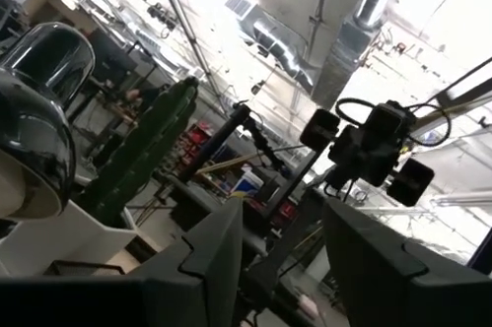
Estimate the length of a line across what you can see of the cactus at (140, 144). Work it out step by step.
Real span ≈ 5.7 cm
Opposite edges: (128, 135), (160, 160)
Span in pixels = √((160 − 128)² + (160 − 135)²) = 41 px
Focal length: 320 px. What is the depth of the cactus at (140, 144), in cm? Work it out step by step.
Depth = focal length × real span / span in pixels = 320 × 5.7 / 41 = 44.5 cm
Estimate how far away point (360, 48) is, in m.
2.841
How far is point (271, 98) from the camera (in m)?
5.176
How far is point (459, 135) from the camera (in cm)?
333.7
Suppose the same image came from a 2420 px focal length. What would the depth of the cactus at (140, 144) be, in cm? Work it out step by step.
Depth = focal length × real span / span in pixels = 2420 × 5.7 / 41 = 336.4 cm
